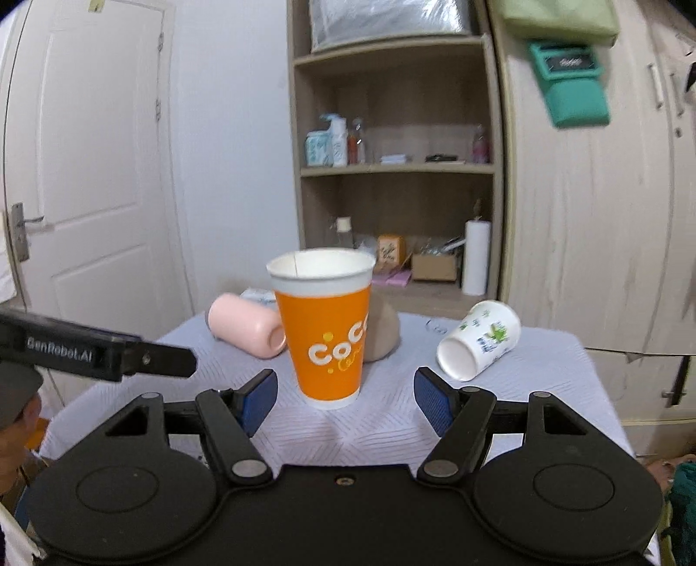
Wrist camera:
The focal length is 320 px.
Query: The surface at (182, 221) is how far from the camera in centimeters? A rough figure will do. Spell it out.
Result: one hundred thirty-six centimetres
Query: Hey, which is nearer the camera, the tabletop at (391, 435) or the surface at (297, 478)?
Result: the surface at (297, 478)
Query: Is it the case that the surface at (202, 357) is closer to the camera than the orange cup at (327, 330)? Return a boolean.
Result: false
